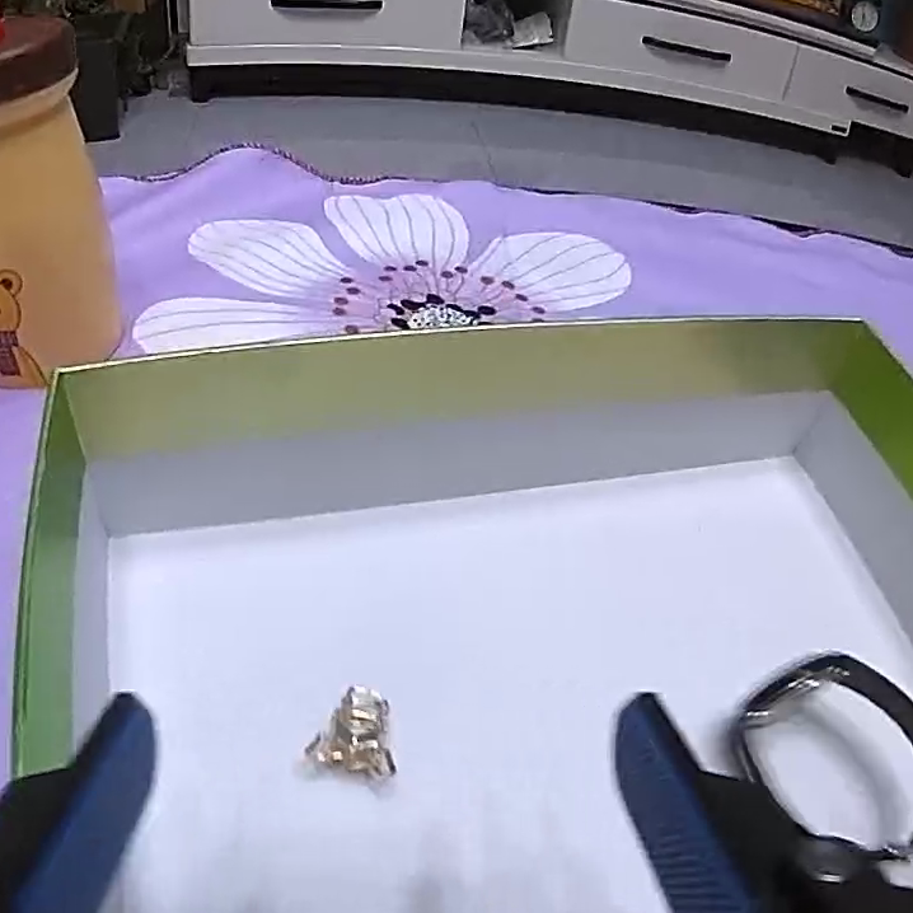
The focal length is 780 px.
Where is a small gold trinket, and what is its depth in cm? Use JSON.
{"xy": [351, 749], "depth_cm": 19.2}
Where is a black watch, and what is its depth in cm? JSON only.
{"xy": [860, 755], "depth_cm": 20.6}
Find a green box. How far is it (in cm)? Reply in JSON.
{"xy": [40, 584], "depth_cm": 15.7}
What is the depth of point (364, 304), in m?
0.343
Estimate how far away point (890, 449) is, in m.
0.237
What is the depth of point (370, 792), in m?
0.197
